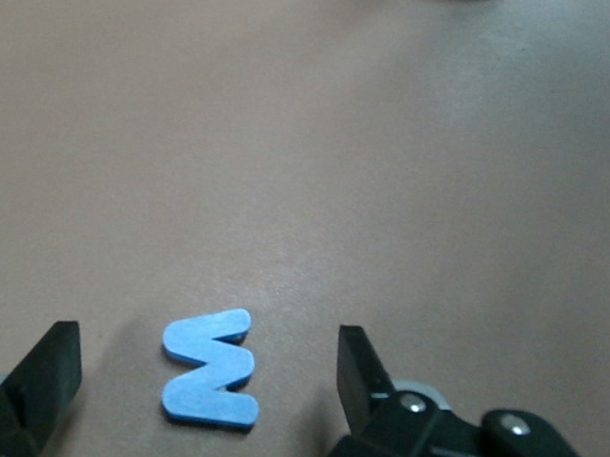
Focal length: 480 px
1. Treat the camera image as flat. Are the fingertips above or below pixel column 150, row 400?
above
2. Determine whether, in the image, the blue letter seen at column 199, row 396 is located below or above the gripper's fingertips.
below
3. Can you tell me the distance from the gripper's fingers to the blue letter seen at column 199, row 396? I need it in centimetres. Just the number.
1.5
